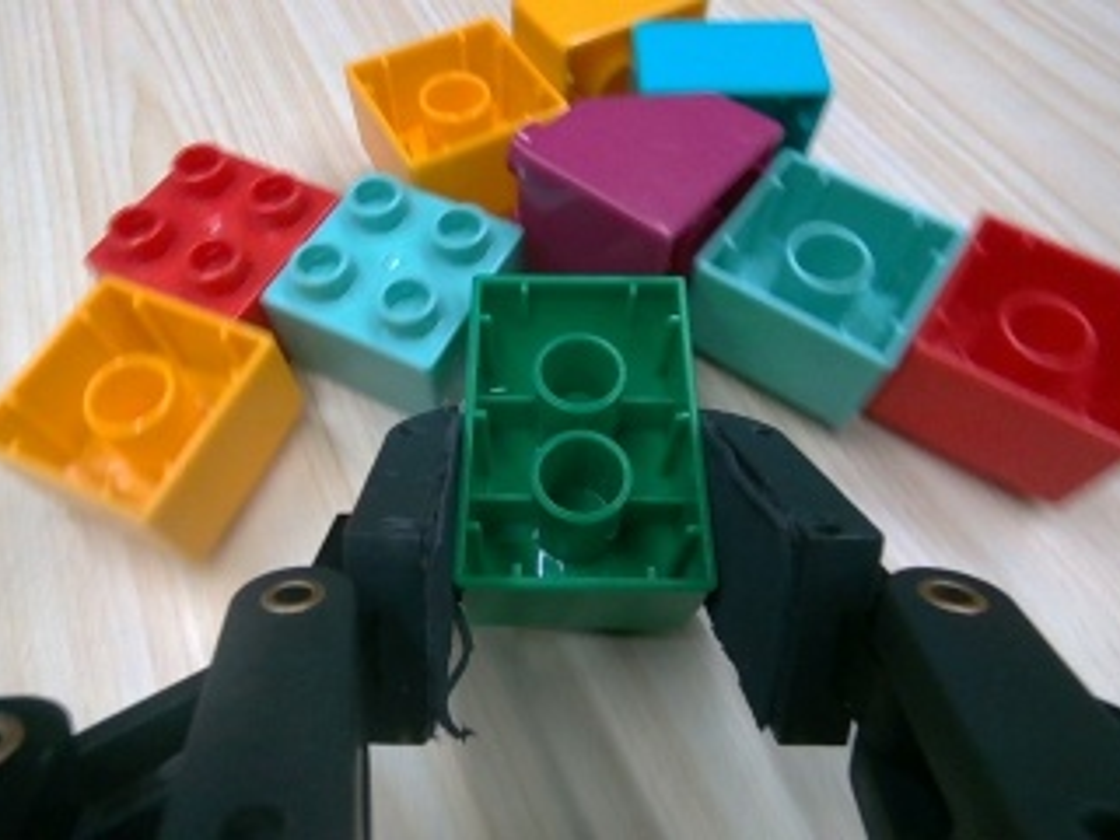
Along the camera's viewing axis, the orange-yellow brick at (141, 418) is 4.6 inches out.
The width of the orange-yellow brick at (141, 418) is 1.4 inches.
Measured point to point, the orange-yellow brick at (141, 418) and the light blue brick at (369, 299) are 1.6 inches apart.
